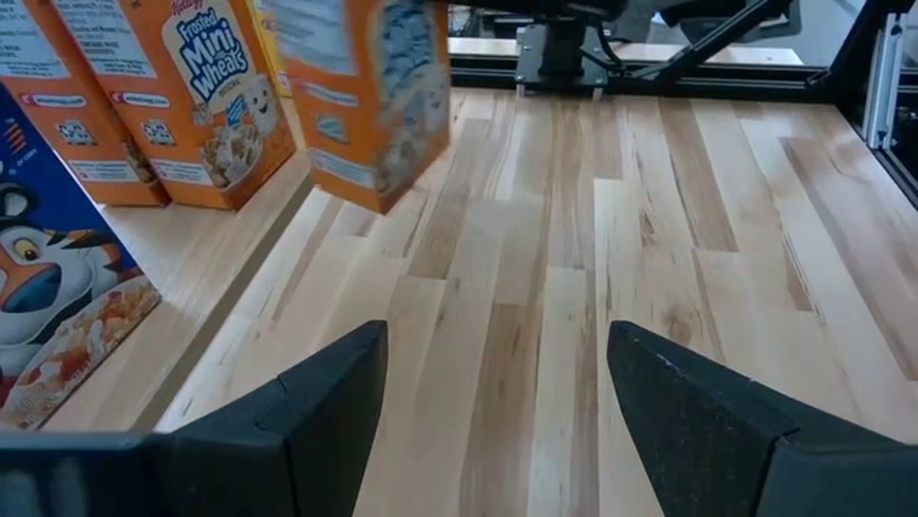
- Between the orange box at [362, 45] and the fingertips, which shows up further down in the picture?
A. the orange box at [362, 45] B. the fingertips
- B. the fingertips
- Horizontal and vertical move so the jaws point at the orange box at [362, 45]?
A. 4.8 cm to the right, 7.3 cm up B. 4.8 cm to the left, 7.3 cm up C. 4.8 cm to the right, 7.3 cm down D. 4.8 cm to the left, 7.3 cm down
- B. 4.8 cm to the left, 7.3 cm up
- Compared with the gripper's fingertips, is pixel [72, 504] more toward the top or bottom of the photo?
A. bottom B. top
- A. bottom
